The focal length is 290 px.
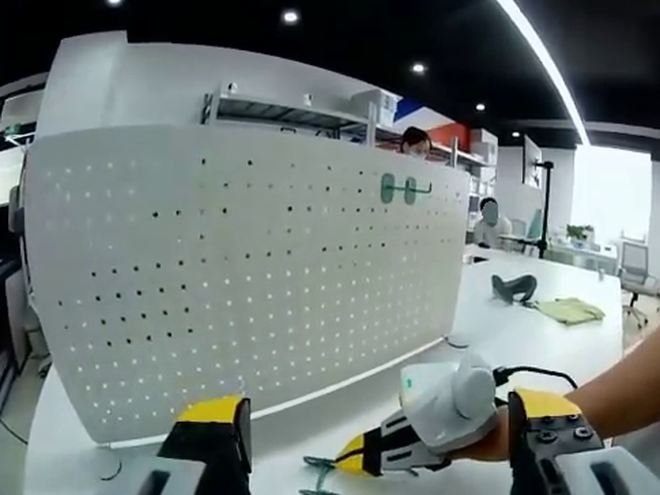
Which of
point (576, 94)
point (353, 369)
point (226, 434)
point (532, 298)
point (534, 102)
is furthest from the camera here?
point (534, 102)

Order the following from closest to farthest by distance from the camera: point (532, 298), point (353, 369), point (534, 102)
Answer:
1. point (353, 369)
2. point (532, 298)
3. point (534, 102)

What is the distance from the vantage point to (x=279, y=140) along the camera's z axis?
1.027 ft

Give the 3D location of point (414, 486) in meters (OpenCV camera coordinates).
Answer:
(0.083, 0.267, 0.229)

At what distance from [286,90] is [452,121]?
2963mm

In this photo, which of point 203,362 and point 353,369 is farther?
point 353,369

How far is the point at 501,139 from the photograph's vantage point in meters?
4.711

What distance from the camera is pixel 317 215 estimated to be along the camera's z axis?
36.0cm

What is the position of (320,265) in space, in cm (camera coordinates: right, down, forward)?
(-1.3, 2.4, 37.5)

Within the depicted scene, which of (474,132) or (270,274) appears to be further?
(474,132)

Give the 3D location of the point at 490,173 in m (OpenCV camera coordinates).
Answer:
(2.712, -1.330, 4.287)

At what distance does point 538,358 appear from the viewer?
18.11 inches

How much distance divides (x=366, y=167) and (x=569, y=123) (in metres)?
5.406

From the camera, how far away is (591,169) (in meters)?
3.471

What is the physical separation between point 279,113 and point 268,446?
2567 mm

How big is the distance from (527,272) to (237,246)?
143.6 centimetres

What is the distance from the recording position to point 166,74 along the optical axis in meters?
1.992

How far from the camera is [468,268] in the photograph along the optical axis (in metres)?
1.276

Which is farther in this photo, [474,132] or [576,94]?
[474,132]

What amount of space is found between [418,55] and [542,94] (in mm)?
2061

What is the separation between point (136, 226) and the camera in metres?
0.243

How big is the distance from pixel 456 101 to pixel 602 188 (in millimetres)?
3108

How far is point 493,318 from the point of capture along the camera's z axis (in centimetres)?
68.4
